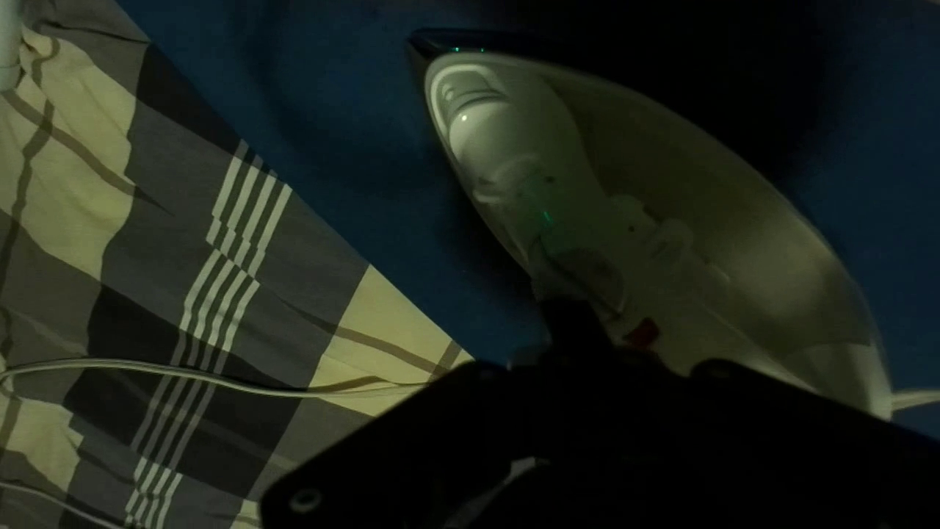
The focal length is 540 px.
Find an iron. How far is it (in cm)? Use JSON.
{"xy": [485, 139], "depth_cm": 20.1}
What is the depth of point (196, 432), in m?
0.426
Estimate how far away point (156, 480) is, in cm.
47.4
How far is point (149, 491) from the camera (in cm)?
48.7
